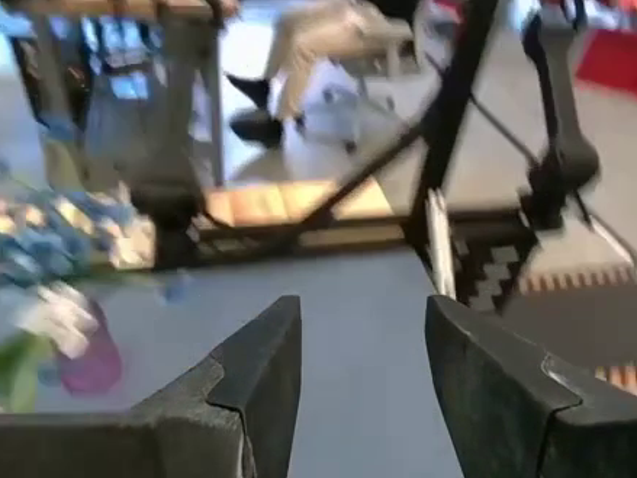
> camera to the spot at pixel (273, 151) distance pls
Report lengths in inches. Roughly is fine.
About 96 inches
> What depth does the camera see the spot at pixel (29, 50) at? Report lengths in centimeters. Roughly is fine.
About 210 centimeters
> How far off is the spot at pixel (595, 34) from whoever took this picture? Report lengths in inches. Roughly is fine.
About 137 inches
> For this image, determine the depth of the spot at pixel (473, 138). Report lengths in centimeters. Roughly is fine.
About 285 centimeters
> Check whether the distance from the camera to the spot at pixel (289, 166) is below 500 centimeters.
Yes
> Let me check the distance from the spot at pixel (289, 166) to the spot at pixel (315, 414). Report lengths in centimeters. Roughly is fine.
About 192 centimeters
